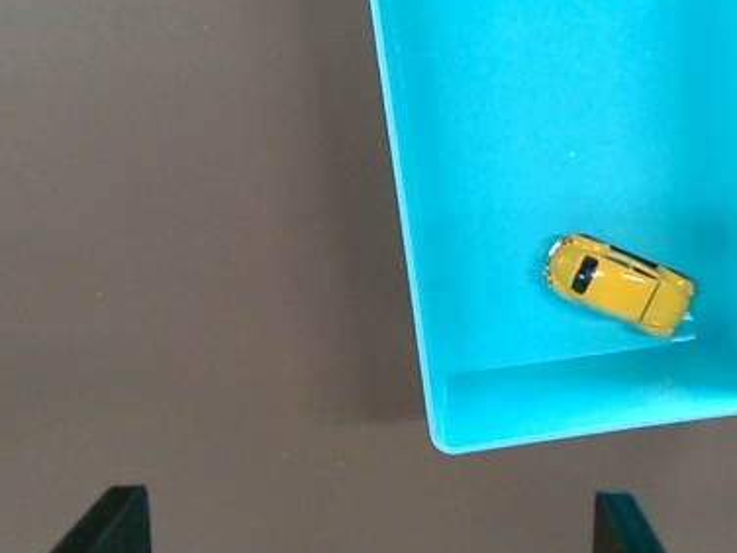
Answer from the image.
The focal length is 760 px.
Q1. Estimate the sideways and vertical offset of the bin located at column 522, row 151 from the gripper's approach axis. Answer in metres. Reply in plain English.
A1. The in-plane displacement from the gripper axis to the bin located at column 522, row 151 amounts to 0.080 metres to the right and 0.073 metres up.

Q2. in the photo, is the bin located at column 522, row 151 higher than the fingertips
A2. Yes.

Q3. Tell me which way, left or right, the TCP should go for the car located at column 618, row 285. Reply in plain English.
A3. Relative to the gripper, the car located at column 618, row 285 is on the right.

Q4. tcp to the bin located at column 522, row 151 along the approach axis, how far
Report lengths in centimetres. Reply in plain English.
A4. The along-axis distance from the fingertips to the bin located at column 522, row 151 works out to 37.9 centimetres.

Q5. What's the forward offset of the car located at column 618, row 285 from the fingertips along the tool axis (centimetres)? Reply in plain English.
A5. For the fingertips to be even with the car located at column 618, row 285, the arm must advance 35.5 centimetres.

